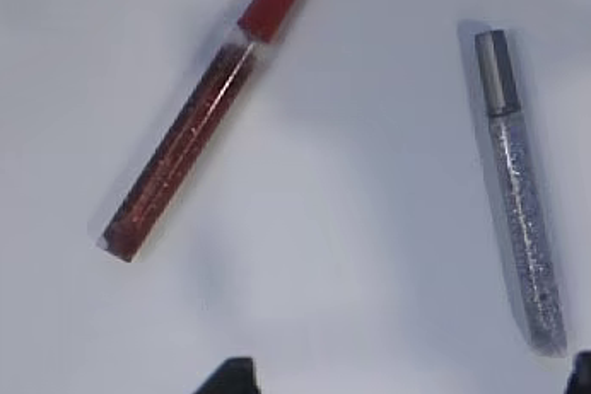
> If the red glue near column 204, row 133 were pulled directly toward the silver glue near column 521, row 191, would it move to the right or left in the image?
right
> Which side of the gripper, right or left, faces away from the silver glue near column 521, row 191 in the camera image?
left
